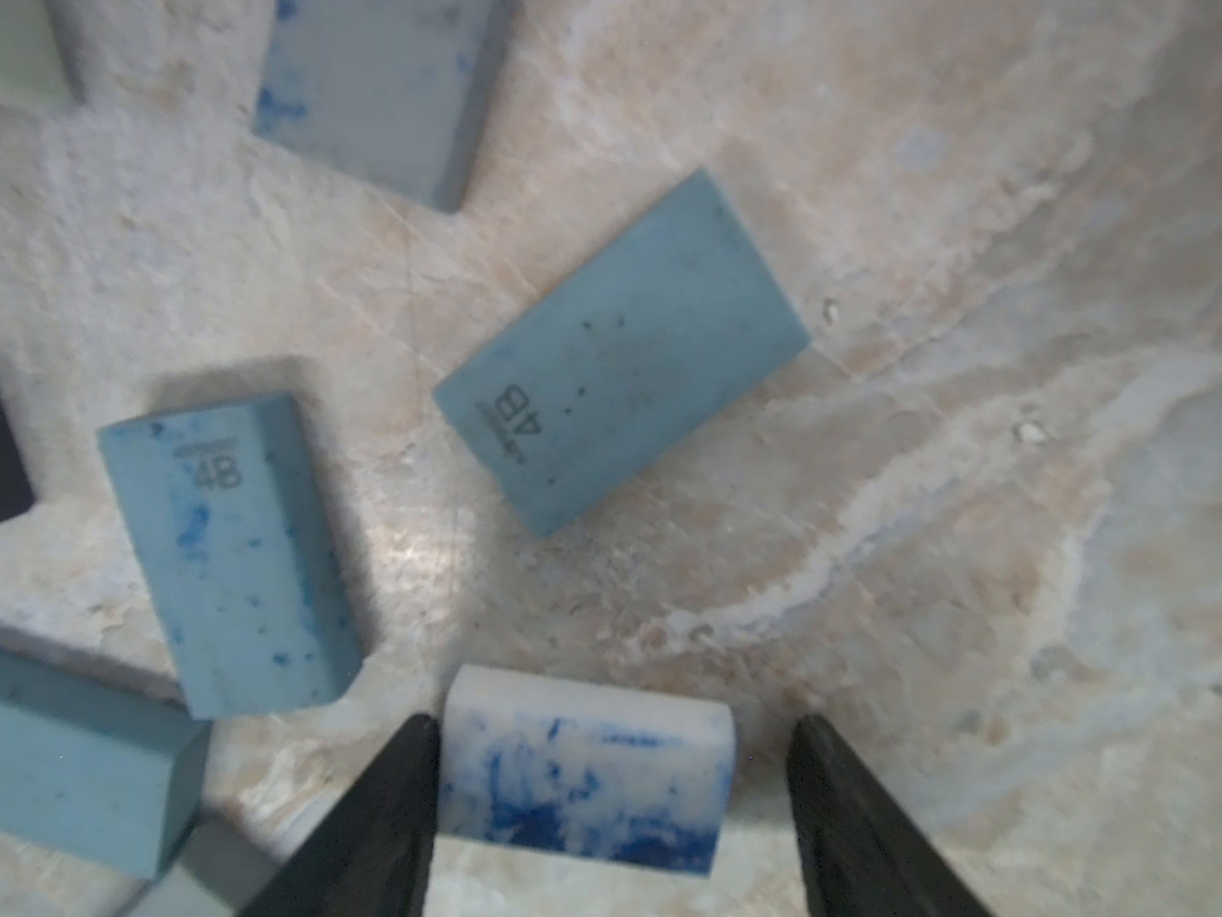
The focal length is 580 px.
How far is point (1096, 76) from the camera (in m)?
0.074
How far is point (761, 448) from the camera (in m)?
0.087
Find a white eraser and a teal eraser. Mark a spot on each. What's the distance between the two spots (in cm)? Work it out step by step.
White eraser: at (578, 769), depth ≈ 9.0 cm
Teal eraser: at (214, 472), depth ≈ 8.1 cm
Gap in the image plane ≈ 6.6 cm
Depth gap = 9.0 - 8.1 = 0.9 cm
Total distance = √(gap in the image plane² + depth gap²) = √(6.6² + 0.9²) = 6.7 cm
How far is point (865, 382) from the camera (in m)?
0.084
